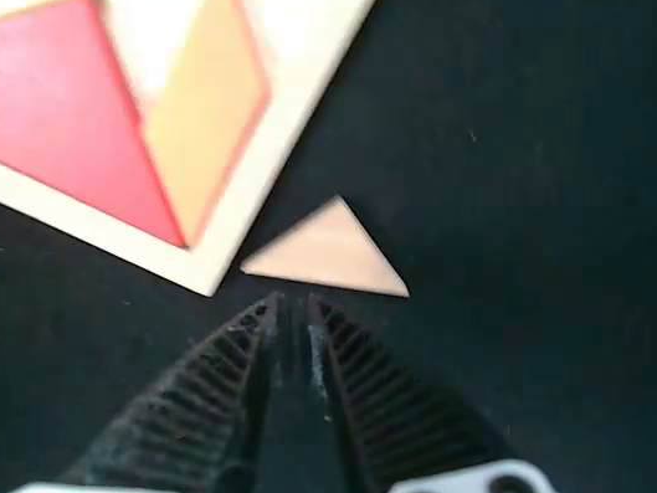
* **far object the spot at pixel x=225, y=163 vs the spot at pixel x=471, y=432:** the spot at pixel x=225, y=163
* **farther item, the spot at pixel x=129, y=148 vs the spot at pixel x=8, y=380:** the spot at pixel x=8, y=380
* **the spot at pixel x=478, y=134–the tan triangle at x=329, y=252 distance:** 0.05 metres
* **viewer distance to the spot at pixel x=80, y=419:** 0.18 metres
* **the spot at pixel x=471, y=432–the spot at pixel x=378, y=157 distance:** 0.09 metres
